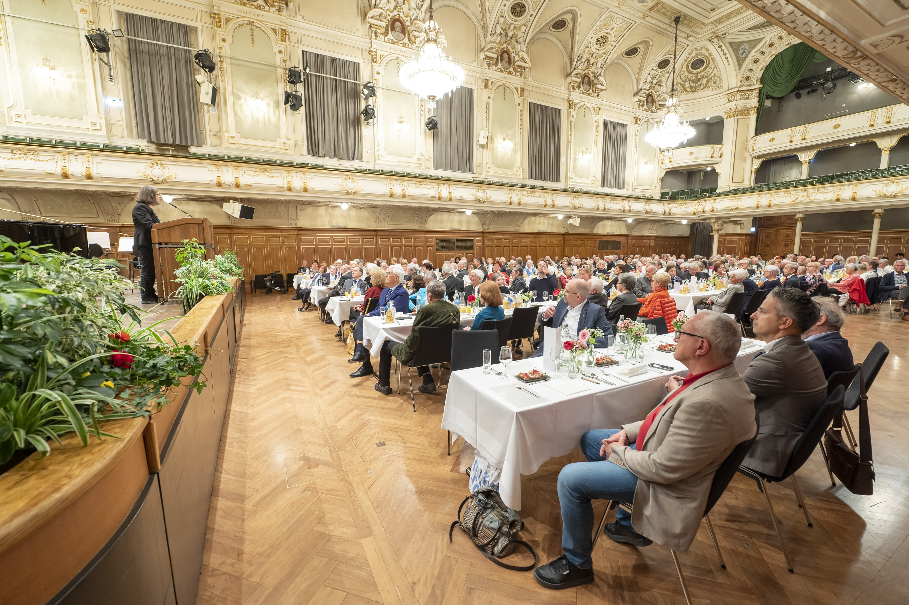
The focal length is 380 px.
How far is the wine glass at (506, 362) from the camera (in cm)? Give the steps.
Endpoints: (508, 345), (503, 379)
Actual span ≈ 24.9 cm
Apparent span = sqrt((508 - 503)^2 + (379 - 345)^2) = 34 px
Distance from the camera = focal length * actual span / apparent span = 380 * 24.9 / 34 = 278.3 cm
